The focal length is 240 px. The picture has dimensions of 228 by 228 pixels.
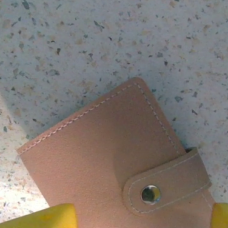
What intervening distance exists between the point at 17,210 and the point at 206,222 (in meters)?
0.107

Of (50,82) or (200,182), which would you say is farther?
(50,82)

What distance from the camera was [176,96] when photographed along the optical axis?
13.3 cm

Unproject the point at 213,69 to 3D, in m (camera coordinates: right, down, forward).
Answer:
(0.057, -0.025, 0.131)

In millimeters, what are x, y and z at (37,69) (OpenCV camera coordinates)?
(-42, -24, 138)

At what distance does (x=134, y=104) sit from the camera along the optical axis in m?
0.112

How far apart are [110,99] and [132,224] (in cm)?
6.3

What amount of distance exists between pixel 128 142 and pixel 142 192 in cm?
2.5

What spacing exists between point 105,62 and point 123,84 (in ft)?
0.092

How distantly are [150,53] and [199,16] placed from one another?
0.035m

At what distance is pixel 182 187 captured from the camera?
112 millimetres

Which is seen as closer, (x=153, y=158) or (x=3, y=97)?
(x=153, y=158)

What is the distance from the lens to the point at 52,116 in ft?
0.453

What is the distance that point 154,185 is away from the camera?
11.2 centimetres

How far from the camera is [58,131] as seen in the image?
0.378ft

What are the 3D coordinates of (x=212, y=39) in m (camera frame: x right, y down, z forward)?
(0.056, -0.042, 0.131)

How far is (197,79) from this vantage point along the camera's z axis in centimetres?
13.2

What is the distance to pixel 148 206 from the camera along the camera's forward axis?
0.370 feet

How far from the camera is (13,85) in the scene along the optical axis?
139 mm

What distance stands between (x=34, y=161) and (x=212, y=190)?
0.329 ft

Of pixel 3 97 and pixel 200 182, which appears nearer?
pixel 200 182
